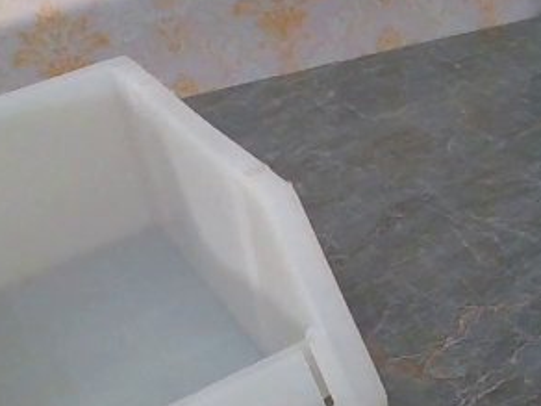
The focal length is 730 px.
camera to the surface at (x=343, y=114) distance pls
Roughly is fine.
41 centimeters from the camera.

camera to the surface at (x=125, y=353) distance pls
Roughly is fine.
27 centimeters from the camera.

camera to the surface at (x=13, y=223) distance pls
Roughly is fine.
30 centimeters from the camera.

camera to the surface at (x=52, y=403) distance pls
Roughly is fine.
25 centimeters from the camera.

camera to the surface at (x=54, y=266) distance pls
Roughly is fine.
32 centimeters from the camera.

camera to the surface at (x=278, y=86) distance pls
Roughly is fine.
46 centimeters from the camera.

